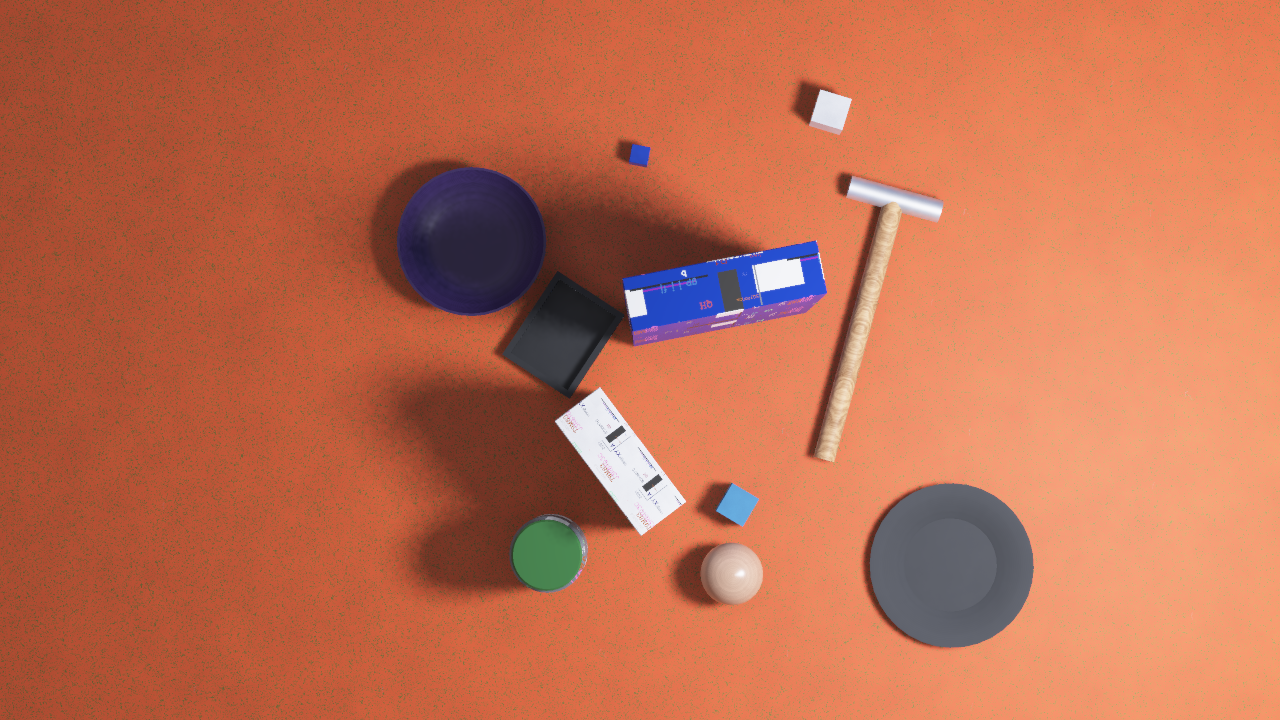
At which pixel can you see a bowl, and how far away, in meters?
[471, 241], 2.495 meters

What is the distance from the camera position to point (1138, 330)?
249.2 centimetres

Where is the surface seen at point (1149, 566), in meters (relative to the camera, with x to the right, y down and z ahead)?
(0.592, 0.240, 2.479)

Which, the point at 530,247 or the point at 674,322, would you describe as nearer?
the point at 674,322

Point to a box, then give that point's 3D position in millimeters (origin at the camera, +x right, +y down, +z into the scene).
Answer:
(724, 293), at (87, -68, 2197)

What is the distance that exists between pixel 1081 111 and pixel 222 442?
1.077 meters

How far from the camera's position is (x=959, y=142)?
2.503 meters

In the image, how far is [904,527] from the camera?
247.2 cm

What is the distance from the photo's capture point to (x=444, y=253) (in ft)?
8.183

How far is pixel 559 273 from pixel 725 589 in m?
0.413

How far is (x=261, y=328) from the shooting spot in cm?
249.5

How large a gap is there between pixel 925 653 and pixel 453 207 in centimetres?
75.5

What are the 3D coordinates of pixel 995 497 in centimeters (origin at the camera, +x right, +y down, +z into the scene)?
(41.1, 15.9, 246.9)

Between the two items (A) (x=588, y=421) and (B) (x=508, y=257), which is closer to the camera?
(A) (x=588, y=421)

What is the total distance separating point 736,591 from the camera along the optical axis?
7.917 feet

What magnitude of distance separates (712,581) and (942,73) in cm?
65.4

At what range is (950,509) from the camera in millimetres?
2475

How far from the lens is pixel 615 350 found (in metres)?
2.493
